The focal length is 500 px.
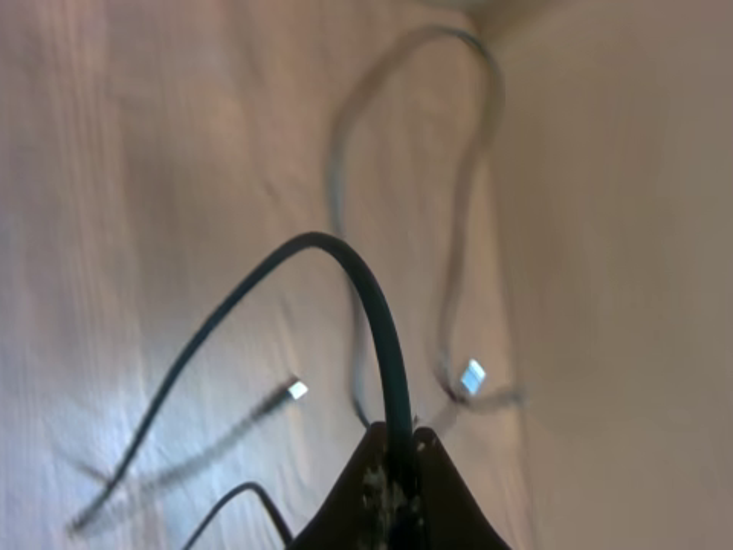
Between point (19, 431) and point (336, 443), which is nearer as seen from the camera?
point (19, 431)

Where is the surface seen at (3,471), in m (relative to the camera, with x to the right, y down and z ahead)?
(-0.249, 0.136, 0.362)

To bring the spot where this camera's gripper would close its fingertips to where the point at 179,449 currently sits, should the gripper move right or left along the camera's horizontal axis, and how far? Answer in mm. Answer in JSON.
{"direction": "left", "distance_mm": 156}

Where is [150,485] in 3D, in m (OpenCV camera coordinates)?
(-0.167, 0.164, 0.400)

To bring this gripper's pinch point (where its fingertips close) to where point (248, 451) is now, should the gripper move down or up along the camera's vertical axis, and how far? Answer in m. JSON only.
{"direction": "down", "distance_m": 0.117}

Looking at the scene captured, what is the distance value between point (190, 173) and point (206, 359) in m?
0.16

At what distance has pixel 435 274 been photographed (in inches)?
20.71

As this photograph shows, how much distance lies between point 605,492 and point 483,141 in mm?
397

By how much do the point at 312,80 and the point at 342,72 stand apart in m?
0.04

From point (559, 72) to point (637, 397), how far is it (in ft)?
1.06

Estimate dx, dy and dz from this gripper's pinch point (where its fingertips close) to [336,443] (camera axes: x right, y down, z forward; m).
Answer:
(-0.034, 0.124, 0.372)

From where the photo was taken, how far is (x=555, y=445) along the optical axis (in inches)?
20.73

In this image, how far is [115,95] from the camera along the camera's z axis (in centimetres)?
40.6

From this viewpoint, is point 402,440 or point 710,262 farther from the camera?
point 710,262

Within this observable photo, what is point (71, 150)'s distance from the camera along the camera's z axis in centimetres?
39.1

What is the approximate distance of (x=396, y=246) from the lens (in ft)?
1.67

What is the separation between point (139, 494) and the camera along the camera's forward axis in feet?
1.30

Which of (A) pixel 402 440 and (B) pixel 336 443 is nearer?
(A) pixel 402 440

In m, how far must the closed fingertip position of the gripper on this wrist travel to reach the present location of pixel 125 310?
0.36

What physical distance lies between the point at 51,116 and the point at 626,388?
1.731 feet

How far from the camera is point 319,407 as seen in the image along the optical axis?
46.3 cm

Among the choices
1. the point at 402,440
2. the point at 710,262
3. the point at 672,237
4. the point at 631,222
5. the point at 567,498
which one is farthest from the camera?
the point at 567,498

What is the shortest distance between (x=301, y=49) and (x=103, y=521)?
43.0 centimetres

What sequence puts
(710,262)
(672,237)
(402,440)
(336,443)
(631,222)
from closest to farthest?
(402,440) < (710,262) < (672,237) < (631,222) < (336,443)

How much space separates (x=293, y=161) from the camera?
18.36 inches

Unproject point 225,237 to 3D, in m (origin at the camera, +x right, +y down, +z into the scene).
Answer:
(-0.119, -0.032, 0.436)

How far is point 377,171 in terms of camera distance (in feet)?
1.65
